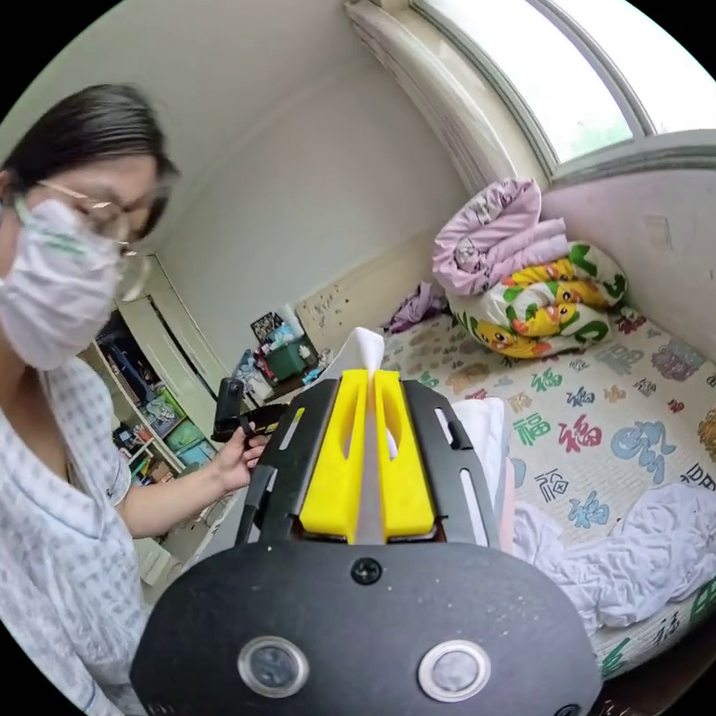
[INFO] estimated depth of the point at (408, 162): 5.8 feet
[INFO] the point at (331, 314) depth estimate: 8.2 feet
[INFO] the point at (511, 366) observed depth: 3.0 feet
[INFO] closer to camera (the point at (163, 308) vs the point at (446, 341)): the point at (446, 341)
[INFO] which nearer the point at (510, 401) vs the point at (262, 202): the point at (510, 401)
